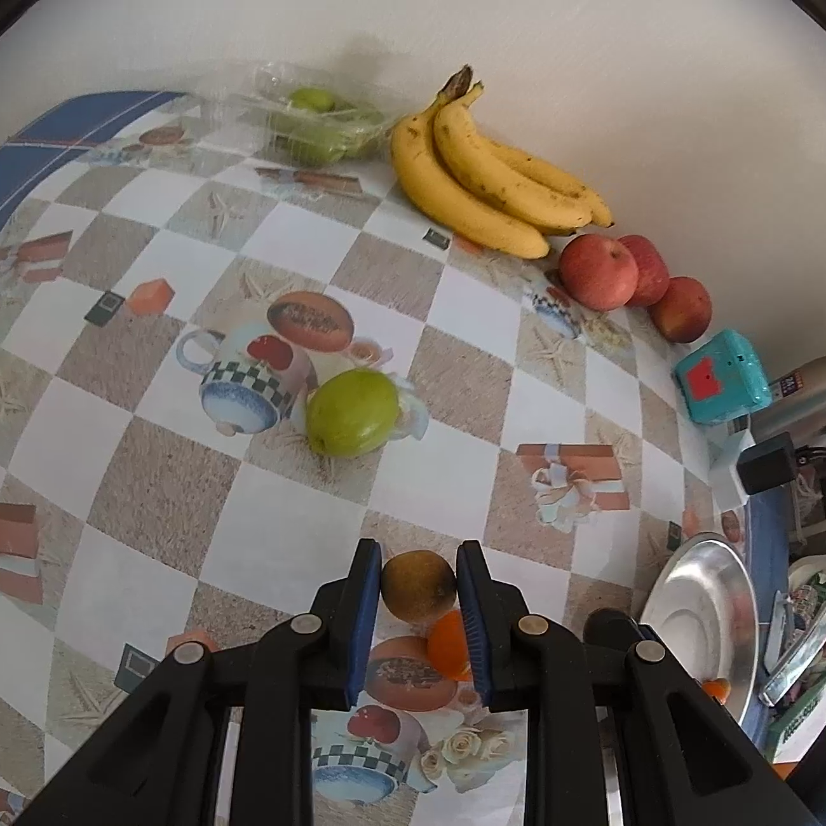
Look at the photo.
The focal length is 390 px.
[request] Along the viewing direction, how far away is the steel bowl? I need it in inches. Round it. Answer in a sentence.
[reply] Measured from the camera, the steel bowl is 10 in away.
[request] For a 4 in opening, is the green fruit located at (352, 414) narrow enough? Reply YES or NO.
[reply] YES
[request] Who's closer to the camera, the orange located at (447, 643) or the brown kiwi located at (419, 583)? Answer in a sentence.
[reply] Looking at the orange located at (447, 643) and the brown kiwi located at (419, 583), what sits nearer the lens is the brown kiwi.
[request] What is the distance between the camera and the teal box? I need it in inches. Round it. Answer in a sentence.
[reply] The distance from the camera to the teal box is 11 in.
